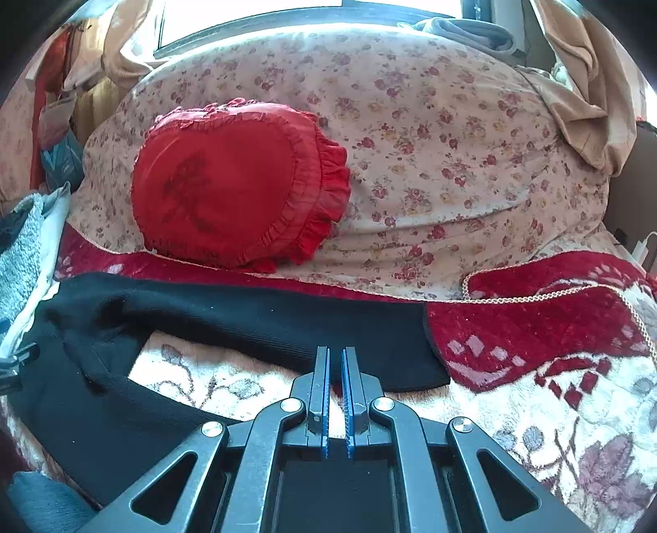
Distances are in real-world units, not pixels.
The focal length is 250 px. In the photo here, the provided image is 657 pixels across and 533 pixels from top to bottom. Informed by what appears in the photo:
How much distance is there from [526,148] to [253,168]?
0.550m

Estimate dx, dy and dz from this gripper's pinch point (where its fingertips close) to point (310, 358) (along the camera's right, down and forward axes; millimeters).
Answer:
(-17, 17, 65)

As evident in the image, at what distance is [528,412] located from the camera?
0.163m

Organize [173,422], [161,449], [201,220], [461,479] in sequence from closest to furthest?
[461,479]
[161,449]
[173,422]
[201,220]

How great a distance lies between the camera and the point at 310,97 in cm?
38.8

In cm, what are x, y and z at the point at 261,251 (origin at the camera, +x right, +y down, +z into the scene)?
(-10.7, -6.0, 38.0)

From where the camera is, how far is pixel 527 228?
371mm

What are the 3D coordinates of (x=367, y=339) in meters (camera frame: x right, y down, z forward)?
(0.034, 0.046, 0.230)

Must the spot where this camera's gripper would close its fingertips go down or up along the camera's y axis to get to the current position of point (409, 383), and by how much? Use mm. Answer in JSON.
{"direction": "down", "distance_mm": 41}

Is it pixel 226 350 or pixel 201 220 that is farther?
pixel 201 220

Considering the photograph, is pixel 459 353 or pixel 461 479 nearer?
pixel 461 479

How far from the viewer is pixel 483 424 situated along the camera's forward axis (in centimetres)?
16.9

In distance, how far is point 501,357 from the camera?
0.223m

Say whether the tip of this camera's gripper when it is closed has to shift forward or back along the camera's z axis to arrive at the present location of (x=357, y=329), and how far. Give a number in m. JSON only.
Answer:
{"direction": "forward", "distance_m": 0.109}

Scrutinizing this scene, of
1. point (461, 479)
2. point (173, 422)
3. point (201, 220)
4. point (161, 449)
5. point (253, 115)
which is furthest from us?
point (201, 220)

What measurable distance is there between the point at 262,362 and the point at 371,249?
0.925 feet

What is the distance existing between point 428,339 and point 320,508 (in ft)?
0.559

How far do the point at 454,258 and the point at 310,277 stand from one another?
0.828 ft

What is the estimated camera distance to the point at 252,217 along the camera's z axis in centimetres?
34.8

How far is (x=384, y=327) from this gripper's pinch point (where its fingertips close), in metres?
0.124

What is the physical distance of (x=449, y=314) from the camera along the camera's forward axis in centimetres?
28.7

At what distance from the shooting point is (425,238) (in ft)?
1.330

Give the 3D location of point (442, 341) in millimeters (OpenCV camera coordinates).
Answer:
(117, 54, 244)

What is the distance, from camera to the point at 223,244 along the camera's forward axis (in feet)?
1.194

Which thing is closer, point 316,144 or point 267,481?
point 267,481

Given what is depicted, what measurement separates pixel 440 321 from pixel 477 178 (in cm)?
31.5

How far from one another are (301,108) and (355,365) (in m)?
0.483
